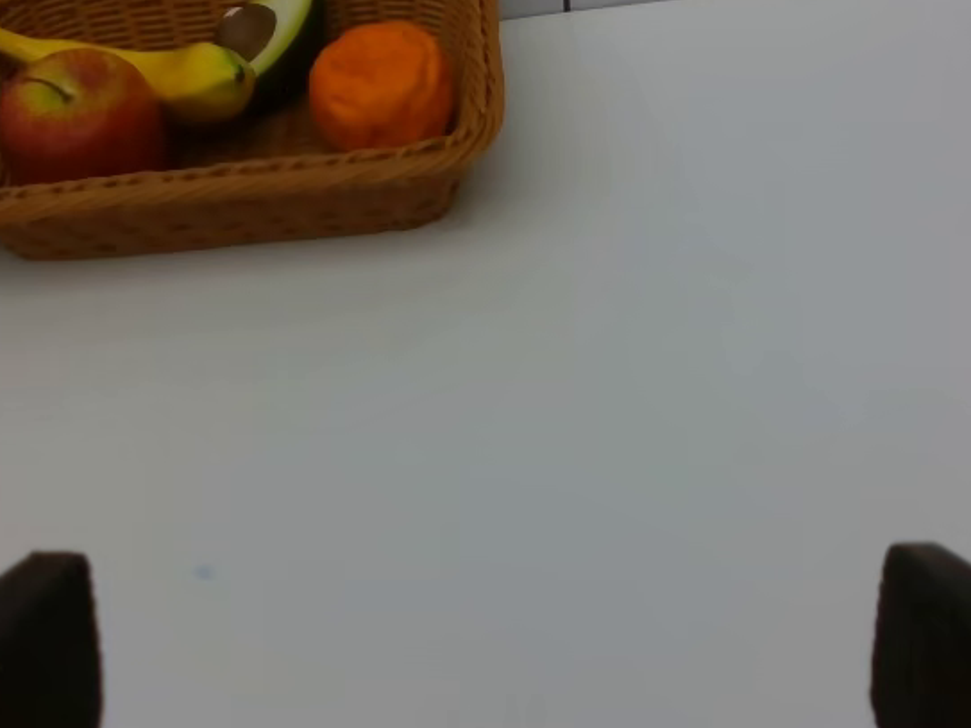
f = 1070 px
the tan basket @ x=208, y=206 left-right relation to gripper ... Left
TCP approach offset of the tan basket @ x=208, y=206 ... 390 mm
